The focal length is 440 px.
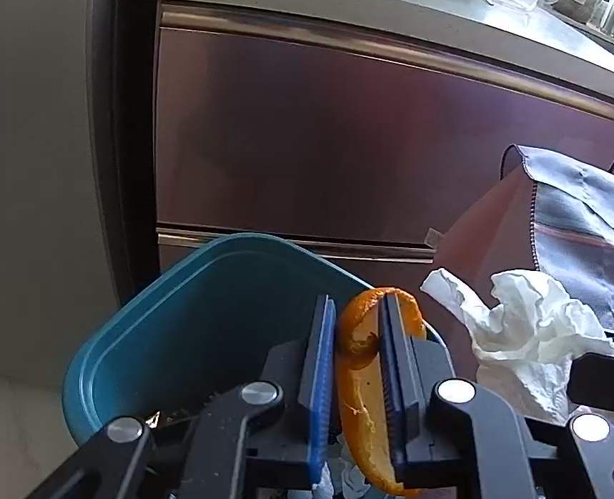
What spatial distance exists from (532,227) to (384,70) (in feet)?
0.877

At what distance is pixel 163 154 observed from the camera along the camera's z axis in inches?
20.76

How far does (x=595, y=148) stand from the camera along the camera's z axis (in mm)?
569

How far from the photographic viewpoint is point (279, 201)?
59.4 cm

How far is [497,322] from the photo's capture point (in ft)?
0.448

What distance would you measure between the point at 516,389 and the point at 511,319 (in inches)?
0.94

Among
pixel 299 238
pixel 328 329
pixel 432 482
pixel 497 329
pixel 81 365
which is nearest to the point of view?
pixel 432 482

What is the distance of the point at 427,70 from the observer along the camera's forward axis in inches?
18.34

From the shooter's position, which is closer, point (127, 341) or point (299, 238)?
point (127, 341)

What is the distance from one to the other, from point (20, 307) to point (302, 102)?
1.682 feet

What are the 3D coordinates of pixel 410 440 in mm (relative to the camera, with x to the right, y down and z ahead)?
(18, 36, 74)

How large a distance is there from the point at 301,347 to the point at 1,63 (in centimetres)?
41.7

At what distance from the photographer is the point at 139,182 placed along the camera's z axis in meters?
0.601

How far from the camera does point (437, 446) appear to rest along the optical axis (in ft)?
0.237

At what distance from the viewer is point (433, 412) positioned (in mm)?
80

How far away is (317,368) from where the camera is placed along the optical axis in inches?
3.65

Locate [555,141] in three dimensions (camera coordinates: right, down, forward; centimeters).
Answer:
(36.0, -15.1, 55.2)

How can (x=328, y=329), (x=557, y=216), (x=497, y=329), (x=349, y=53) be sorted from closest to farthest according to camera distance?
(x=328, y=329)
(x=497, y=329)
(x=557, y=216)
(x=349, y=53)

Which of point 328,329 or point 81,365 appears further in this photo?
point 81,365

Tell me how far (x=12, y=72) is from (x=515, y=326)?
0.450 metres

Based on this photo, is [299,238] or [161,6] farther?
[299,238]

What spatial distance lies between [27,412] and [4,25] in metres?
0.725

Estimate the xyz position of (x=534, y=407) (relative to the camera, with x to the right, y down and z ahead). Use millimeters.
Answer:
(70, 53, 121)
